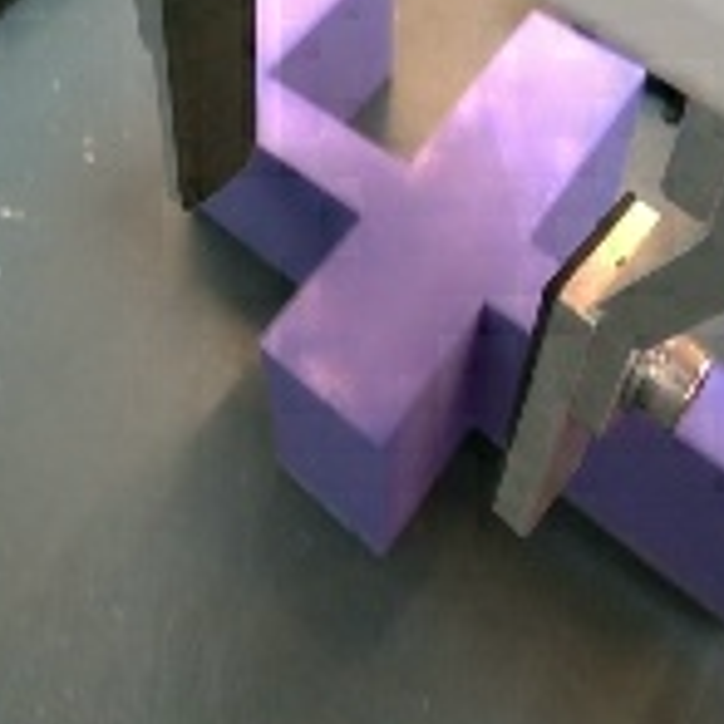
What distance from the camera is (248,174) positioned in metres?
0.188

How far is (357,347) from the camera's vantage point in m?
0.149

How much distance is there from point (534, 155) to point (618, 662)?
0.268ft

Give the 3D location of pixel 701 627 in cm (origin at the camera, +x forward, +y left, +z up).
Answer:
(15.2, -6.6, -3.9)

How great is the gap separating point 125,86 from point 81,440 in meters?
0.102

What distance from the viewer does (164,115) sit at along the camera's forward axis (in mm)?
156

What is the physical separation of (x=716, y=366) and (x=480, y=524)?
0.165ft

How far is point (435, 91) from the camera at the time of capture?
0.772ft

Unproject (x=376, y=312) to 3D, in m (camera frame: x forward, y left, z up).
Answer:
(0.153, -0.003, 0.007)

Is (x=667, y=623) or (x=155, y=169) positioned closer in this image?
(x=667, y=623)

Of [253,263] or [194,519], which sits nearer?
[194,519]

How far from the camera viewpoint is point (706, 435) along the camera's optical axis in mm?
137

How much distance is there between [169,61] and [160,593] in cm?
8.0

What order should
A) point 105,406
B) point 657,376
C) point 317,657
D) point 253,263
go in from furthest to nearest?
point 253,263 → point 105,406 → point 317,657 → point 657,376

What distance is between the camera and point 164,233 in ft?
0.687

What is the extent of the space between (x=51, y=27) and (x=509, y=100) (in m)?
0.162

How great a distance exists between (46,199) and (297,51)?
80 mm

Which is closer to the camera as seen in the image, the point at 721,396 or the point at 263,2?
the point at 721,396

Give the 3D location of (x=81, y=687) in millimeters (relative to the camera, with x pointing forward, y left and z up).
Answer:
(147, 56, -49)

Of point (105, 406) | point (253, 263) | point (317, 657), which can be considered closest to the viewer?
point (317, 657)

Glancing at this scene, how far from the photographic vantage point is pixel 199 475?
0.562 feet

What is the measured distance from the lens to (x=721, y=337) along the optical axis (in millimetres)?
187

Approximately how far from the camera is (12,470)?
0.568 ft
